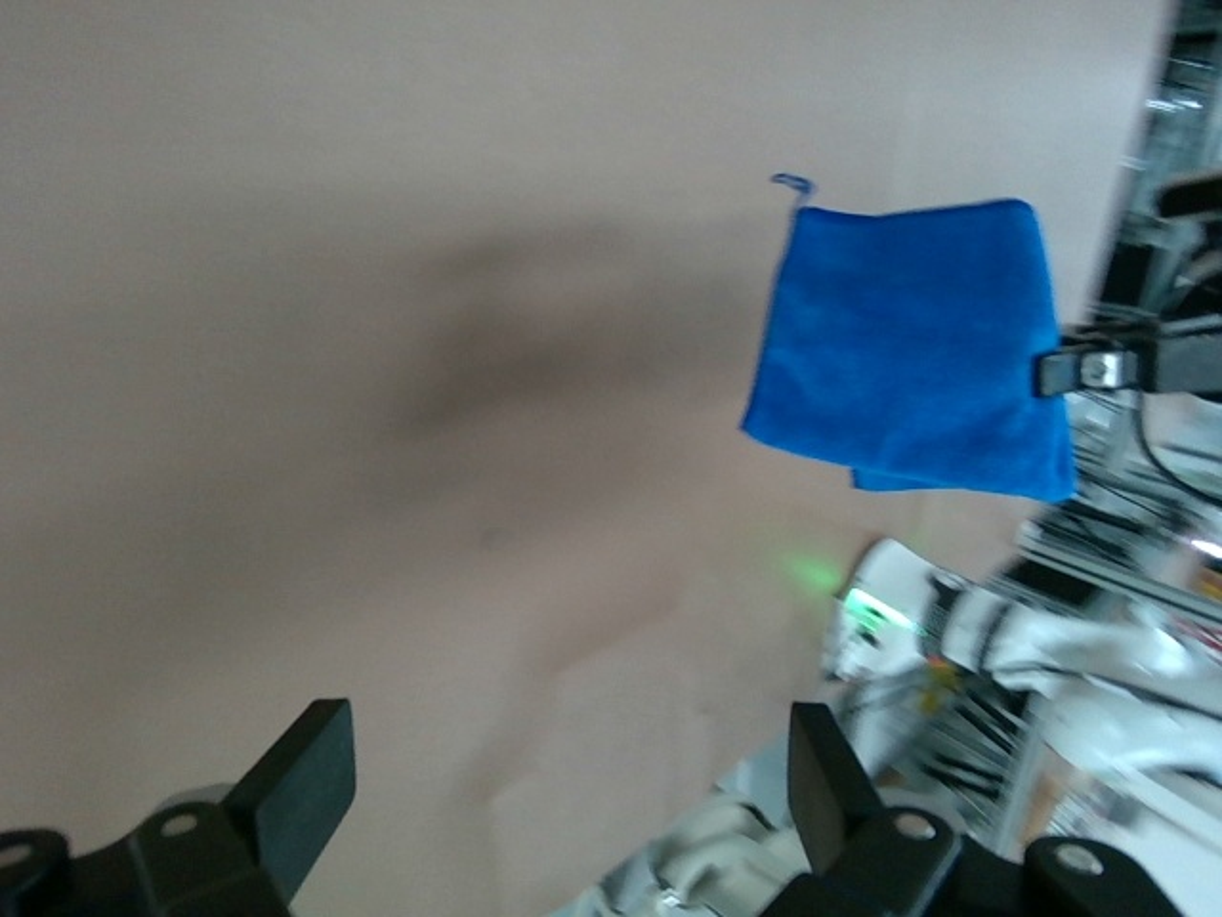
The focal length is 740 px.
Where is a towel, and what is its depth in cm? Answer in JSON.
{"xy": [915, 346], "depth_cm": 35.0}
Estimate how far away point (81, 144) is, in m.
0.368
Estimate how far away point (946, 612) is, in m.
1.121
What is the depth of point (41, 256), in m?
0.371
